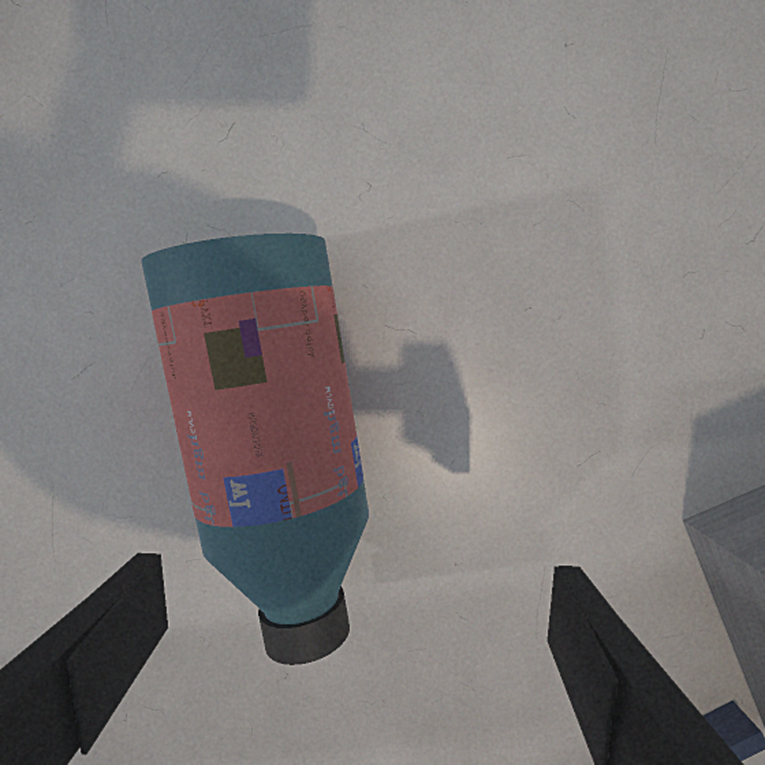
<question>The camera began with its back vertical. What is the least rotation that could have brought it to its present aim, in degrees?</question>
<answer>82 deg</answer>
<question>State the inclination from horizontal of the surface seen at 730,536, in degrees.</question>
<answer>90 deg</answer>
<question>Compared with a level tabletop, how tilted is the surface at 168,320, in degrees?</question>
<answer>37 deg</answer>
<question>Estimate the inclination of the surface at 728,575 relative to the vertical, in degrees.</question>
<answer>0 deg</answer>
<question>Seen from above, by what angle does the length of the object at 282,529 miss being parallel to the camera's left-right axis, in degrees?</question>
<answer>81 deg</answer>
